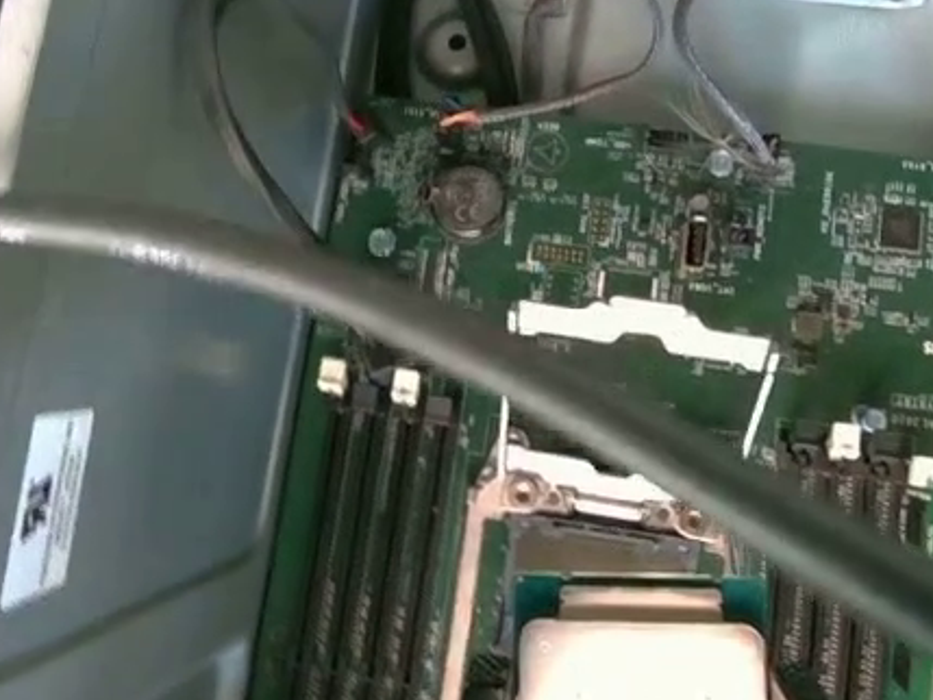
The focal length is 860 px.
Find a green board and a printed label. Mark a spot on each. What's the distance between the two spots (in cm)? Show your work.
Green board: pixel (862, 261), depth ≈ 24.2 cm
Printed label: pixel (51, 490), depth ≈ 14.0 cm
Difference across the image ≈ 17.7 cm
Depth difference = 24.2 - 14.0 = 10.2 cm
Straight-line distance = sqrt(difference across the image^2 + depth difference^2) = sqrt(17.7^2 + 10.2^2) = 20.4 cm
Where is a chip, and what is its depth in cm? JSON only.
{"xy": [901, 222], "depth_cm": 24.2}
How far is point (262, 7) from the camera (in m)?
0.195
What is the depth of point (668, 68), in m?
0.267
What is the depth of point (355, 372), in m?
0.234
